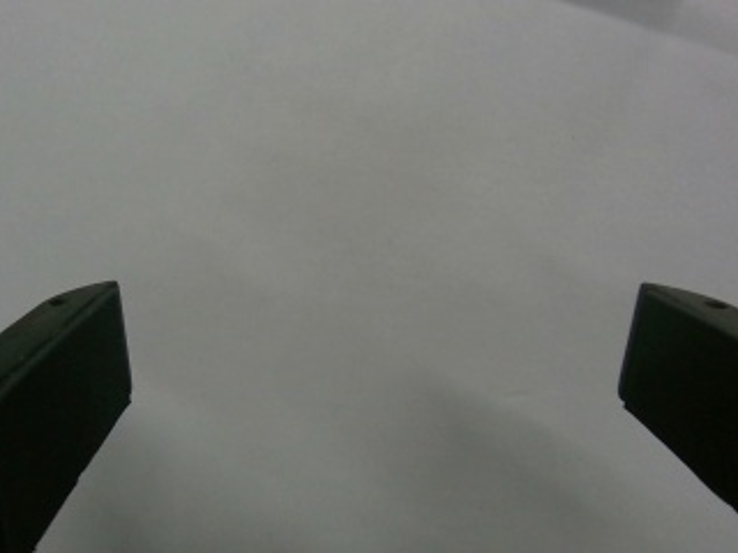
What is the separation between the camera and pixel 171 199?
164mm

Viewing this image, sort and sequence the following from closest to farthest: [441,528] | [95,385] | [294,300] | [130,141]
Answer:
[95,385] → [441,528] → [294,300] → [130,141]

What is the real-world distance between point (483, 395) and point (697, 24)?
0.17 m

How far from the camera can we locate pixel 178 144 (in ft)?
0.57

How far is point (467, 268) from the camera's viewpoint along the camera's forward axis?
0.516ft

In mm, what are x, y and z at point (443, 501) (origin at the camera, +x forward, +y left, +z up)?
(132, -19, -59)

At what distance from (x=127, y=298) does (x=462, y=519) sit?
0.378 feet

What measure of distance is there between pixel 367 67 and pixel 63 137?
115 mm

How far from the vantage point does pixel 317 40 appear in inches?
7.57

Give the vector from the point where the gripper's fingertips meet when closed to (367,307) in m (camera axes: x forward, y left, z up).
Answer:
(0.039, -0.001, -0.003)

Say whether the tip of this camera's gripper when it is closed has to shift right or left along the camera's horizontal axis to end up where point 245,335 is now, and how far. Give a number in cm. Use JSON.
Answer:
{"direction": "left", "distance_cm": 3.6}

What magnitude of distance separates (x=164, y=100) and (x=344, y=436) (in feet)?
0.45

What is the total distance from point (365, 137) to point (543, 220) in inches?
2.56

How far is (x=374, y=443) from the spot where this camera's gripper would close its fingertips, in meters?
0.05

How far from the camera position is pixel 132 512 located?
0.13 metres

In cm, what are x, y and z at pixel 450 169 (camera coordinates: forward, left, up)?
(17.1, -2.7, 3.6)

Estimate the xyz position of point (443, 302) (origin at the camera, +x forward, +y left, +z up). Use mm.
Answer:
(153, -22, -8)

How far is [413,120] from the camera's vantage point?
178 millimetres

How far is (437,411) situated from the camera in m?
0.14

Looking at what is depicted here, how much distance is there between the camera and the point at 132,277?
153 millimetres

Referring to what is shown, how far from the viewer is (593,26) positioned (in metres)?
0.20

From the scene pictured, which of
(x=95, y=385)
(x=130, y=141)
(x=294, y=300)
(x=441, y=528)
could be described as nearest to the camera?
(x=95, y=385)

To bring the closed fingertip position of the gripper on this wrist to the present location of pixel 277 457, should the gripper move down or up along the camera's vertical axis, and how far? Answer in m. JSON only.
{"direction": "down", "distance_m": 0.043}

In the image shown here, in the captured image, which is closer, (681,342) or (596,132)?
(681,342)

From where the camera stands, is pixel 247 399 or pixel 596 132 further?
pixel 596 132

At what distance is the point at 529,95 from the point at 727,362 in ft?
0.44
